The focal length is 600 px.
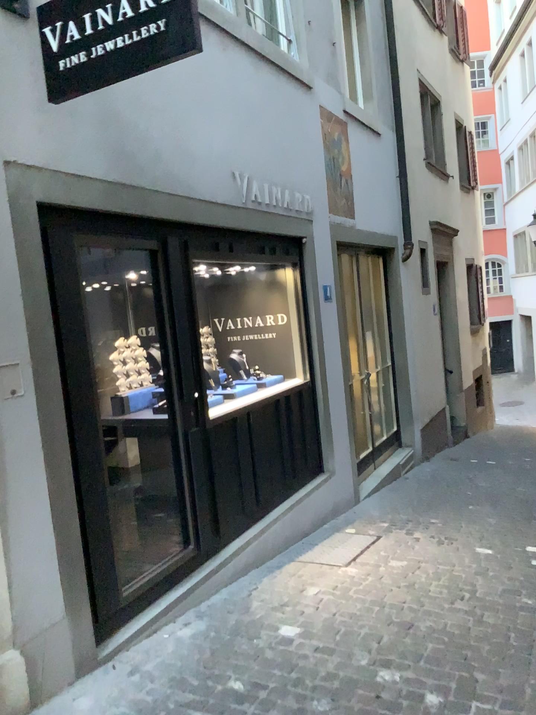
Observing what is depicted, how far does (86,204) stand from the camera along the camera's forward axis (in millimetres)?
2887

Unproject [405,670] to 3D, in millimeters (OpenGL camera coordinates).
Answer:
(609, -1415, -2637)

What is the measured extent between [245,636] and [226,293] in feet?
6.99

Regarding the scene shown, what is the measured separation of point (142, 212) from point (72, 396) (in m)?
1.12

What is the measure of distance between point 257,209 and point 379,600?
275cm

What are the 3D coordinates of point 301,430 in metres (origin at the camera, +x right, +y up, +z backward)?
(0.29, -0.67, -4.98)

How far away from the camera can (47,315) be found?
2637 millimetres

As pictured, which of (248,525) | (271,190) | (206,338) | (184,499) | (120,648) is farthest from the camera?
(271,190)

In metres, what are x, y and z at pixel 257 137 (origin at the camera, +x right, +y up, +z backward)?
(-0.07, 1.58, -4.45)

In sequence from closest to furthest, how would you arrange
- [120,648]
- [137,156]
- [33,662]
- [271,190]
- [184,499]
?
1. [33,662]
2. [120,648]
3. [137,156]
4. [184,499]
5. [271,190]

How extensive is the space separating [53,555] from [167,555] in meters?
0.95

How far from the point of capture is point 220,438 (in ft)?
13.0

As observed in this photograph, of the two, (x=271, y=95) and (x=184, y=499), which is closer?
(x=184, y=499)

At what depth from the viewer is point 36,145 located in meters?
2.62

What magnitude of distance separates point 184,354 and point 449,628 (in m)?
2.10

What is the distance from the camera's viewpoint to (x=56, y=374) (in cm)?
267

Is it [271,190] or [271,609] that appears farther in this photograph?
[271,190]

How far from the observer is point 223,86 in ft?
13.3

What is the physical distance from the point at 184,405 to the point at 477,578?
213 centimetres

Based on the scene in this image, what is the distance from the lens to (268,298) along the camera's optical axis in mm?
4574

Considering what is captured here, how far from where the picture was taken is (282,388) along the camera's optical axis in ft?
14.9

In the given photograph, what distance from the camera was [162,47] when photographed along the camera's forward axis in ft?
7.19
